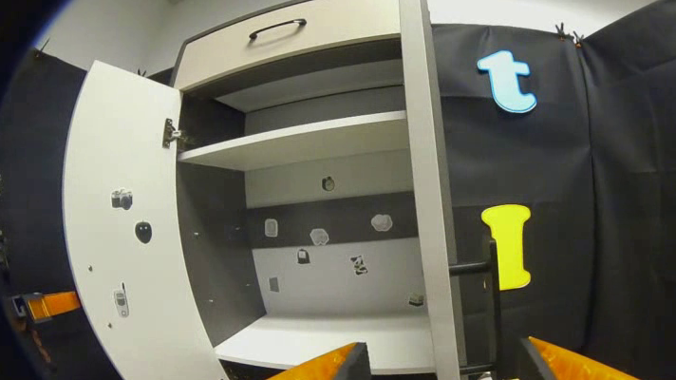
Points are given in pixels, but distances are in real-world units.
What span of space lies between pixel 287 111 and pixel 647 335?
46.97 inches

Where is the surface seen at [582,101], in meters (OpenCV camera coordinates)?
(0.725, -0.369, 0.620)

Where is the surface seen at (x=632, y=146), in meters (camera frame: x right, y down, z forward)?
(0.782, -0.186, 0.464)

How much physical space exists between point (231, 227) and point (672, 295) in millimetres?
1140

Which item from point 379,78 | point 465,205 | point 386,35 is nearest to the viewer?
point 386,35

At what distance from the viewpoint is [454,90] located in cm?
70.9

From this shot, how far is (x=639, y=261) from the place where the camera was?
426mm

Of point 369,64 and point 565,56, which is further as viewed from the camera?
point 565,56

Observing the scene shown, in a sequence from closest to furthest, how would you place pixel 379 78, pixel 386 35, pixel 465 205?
pixel 386 35, pixel 379 78, pixel 465 205

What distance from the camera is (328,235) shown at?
2.023ft

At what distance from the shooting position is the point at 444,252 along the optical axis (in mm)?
147

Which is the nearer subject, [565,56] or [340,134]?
[340,134]

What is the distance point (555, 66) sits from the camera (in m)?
0.643

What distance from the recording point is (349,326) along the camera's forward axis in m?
0.529

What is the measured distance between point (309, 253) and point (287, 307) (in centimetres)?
17.1

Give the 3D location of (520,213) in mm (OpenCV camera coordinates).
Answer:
(490, 64, 665)

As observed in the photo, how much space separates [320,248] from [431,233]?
1.620ft

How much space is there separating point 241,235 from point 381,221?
1.059 feet

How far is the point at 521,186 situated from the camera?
668mm

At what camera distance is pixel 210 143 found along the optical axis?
1.666 ft

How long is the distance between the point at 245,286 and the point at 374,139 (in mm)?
451

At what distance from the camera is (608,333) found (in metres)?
0.474

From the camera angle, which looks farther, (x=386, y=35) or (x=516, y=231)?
(x=516, y=231)
